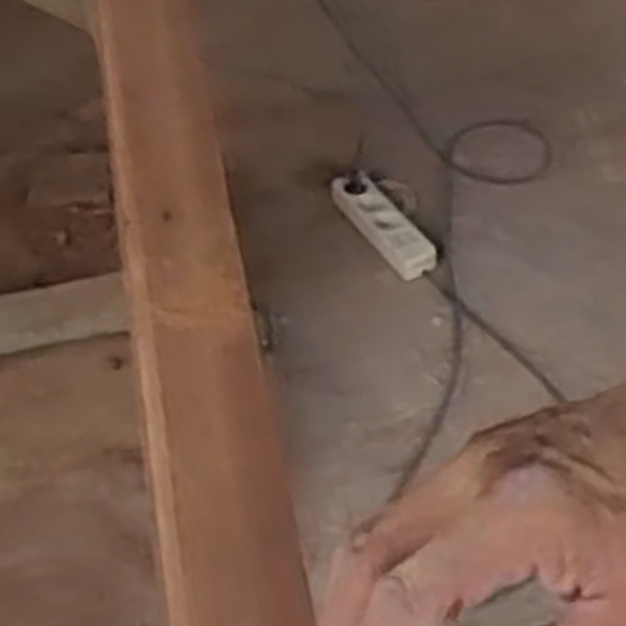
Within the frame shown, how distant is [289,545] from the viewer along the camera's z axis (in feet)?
1.478

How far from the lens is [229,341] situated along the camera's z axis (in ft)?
1.640

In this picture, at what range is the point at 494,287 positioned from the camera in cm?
164.2

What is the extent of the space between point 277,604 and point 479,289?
4.091ft

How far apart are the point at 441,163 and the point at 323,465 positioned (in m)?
0.532

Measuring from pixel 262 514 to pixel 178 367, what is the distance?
74 millimetres

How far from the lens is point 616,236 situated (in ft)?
5.510

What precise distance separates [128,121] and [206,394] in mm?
172

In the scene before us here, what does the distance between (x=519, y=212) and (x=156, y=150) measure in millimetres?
1221

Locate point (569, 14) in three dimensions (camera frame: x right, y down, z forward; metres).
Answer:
(0.458, -0.532, 1.995)

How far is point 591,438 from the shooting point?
35.5 cm

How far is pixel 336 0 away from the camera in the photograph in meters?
2.023

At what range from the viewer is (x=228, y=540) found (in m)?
0.439

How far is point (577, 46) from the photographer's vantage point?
1933mm

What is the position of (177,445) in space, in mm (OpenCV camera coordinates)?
(-53, 51, 462)

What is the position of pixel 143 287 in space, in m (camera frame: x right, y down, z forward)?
(-0.075, -0.012, 0.517)

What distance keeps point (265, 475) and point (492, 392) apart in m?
1.084

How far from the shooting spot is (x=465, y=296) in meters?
1.630

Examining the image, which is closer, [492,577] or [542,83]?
[492,577]
